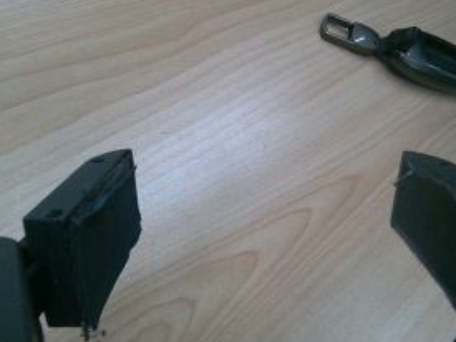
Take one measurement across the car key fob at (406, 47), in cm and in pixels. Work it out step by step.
Actual span ≈ 3.3 cm
Endpoints: (396, 72), (415, 28)
Apparent span = √((415 - 396)² + (72 - 28)²) = 48 px
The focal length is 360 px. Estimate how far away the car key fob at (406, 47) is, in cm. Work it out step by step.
Depth = focal length × actual span / apparent span = 360 × 3.3 / 48 = 24.8 cm
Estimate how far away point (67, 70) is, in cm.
17.5
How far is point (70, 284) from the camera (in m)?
0.072
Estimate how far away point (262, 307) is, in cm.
16.2
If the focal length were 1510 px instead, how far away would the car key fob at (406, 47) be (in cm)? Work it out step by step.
Depth = focal length × actual span / apparent span = 1510 × 3.3 / 48 = 103.8 cm
